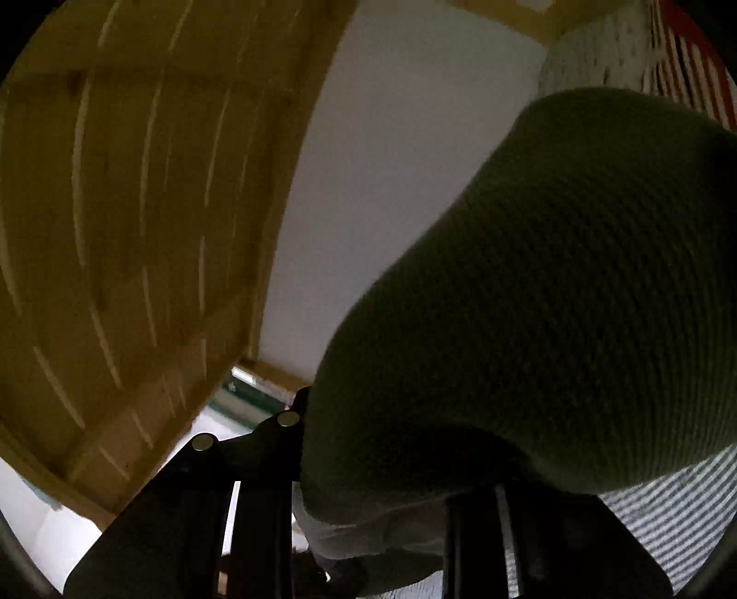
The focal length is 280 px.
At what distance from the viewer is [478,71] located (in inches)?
26.12

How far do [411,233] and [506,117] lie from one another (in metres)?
0.57

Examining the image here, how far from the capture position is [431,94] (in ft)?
2.43

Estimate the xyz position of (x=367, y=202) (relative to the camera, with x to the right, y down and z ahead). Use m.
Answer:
(0.014, -0.345, 0.977)

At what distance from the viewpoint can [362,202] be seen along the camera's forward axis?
0.98 m

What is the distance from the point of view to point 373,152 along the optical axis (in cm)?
87.8

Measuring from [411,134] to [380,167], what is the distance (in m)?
0.16

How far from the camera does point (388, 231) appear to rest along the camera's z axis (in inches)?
40.32

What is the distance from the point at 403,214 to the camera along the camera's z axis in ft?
3.23

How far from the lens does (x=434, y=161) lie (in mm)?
873

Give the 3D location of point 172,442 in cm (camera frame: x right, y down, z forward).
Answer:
(-75.1, 56.4, 81.9)

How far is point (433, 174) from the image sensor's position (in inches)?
35.33

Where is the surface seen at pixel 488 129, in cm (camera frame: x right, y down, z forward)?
(43.1, -58.3, 78.0)

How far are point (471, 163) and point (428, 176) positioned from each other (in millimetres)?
165

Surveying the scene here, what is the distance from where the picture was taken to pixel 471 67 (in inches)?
26.01
